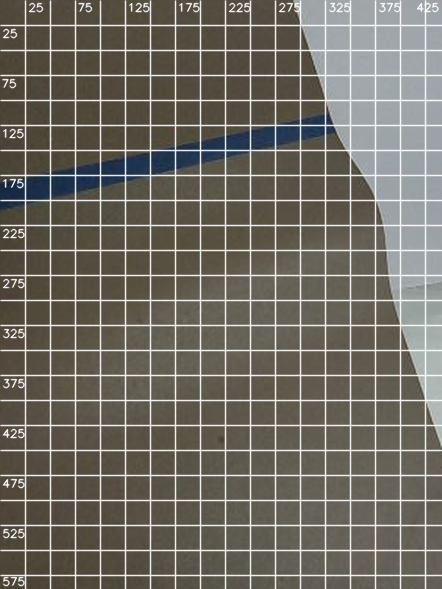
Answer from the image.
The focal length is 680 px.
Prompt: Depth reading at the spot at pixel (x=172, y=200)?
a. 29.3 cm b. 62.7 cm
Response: a

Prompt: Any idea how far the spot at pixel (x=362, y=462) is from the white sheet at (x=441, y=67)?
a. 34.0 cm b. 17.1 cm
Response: a

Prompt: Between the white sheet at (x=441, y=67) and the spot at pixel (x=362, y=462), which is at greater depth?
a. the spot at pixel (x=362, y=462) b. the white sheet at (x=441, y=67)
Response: b

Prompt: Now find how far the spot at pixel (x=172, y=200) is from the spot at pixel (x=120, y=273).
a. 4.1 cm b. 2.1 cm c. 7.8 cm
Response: a

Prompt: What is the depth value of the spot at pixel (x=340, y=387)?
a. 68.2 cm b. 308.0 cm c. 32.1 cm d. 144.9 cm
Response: c

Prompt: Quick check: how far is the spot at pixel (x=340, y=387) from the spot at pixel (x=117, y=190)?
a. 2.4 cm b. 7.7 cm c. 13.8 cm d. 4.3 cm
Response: c

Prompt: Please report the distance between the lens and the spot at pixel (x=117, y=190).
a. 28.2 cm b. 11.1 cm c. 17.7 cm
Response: a

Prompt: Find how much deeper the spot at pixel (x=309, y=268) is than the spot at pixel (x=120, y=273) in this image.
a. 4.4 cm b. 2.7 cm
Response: a

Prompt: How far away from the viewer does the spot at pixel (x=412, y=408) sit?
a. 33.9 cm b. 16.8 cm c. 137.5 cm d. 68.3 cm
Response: a

